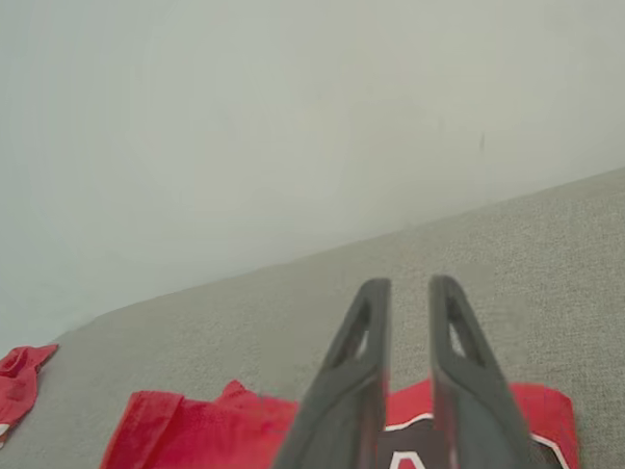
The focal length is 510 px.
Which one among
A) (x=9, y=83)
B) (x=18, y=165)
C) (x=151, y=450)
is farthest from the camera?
(x=18, y=165)

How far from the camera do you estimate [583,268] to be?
0.835ft

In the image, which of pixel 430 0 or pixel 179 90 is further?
pixel 179 90

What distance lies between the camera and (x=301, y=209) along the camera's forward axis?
659mm

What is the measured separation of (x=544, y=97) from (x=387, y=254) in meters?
0.23

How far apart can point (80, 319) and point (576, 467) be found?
0.95m

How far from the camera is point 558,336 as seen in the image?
8.72 inches

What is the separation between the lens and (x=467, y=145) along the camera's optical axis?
20.74 inches

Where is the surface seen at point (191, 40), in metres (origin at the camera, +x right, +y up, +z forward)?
(-0.125, 0.208, 0.605)

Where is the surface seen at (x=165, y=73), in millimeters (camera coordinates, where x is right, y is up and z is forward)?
(-161, 182, 641)

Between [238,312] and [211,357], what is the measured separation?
0.06m

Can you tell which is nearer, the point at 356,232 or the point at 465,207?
the point at 465,207

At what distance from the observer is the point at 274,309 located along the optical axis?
16.31 inches

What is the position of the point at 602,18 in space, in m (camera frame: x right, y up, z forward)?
(0.252, 0.193, 0.418)

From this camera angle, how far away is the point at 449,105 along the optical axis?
516 mm

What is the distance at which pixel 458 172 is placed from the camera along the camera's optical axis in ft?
1.79

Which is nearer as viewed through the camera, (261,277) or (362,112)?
(261,277)

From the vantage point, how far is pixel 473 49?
1.574 ft

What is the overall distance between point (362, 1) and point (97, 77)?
1.146ft

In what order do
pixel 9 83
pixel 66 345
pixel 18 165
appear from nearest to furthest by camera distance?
pixel 66 345
pixel 9 83
pixel 18 165

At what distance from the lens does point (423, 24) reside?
1.605 ft

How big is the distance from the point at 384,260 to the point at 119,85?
0.44 meters
